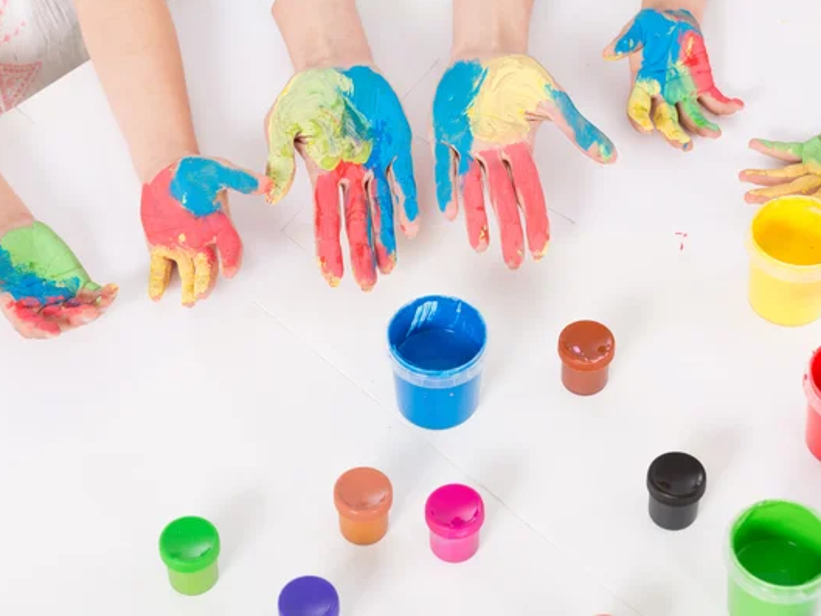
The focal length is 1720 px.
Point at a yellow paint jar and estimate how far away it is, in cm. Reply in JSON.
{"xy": [795, 258], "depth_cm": 118.6}
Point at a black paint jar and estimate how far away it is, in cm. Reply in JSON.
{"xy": [675, 489], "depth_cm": 105.2}
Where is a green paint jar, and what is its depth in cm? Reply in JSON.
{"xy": [191, 554], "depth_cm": 105.3}
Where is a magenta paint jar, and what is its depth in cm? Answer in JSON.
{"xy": [455, 522], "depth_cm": 104.9}
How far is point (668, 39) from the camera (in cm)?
130.2
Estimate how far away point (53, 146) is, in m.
1.32
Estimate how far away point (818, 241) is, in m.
1.18
